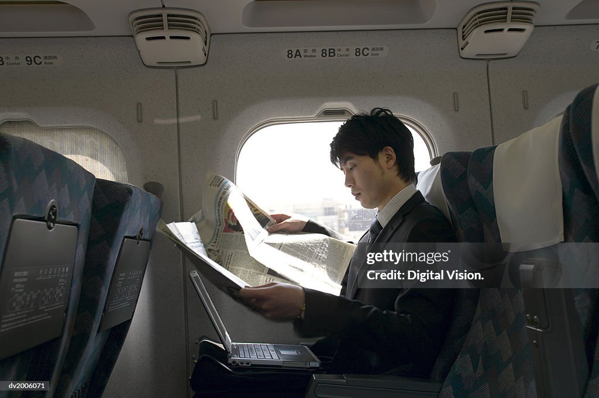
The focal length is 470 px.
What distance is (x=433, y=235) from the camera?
5.16 feet

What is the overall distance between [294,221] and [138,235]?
85 centimetres

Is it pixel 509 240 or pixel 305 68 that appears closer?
pixel 509 240

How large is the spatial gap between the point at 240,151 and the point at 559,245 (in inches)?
77.8

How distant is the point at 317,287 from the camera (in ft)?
6.59

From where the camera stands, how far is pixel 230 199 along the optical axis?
6.69ft

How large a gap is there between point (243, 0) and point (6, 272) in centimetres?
181

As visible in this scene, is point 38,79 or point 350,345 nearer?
point 350,345

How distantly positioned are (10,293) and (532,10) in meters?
2.72

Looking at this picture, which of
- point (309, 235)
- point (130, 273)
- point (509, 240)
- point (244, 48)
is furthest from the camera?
point (244, 48)

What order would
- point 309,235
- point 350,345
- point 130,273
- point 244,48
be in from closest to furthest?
1. point 350,345
2. point 130,273
3. point 309,235
4. point 244,48

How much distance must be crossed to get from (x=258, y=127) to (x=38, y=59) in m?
1.28

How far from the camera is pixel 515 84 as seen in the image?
9.17ft

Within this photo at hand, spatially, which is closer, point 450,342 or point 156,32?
point 450,342

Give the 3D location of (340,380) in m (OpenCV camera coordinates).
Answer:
(0.12, 0.55, 1.44)

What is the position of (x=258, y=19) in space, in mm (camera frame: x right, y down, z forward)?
(-229, -1011, 2674)

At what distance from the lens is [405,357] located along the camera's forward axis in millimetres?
1453

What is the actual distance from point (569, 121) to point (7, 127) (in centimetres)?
283

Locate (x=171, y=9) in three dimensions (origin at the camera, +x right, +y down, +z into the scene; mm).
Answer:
(-659, -976, 2438)

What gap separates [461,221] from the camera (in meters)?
1.39

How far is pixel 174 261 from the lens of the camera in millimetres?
2646

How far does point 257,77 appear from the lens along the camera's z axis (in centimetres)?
272

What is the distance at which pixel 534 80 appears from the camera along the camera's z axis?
9.20 feet
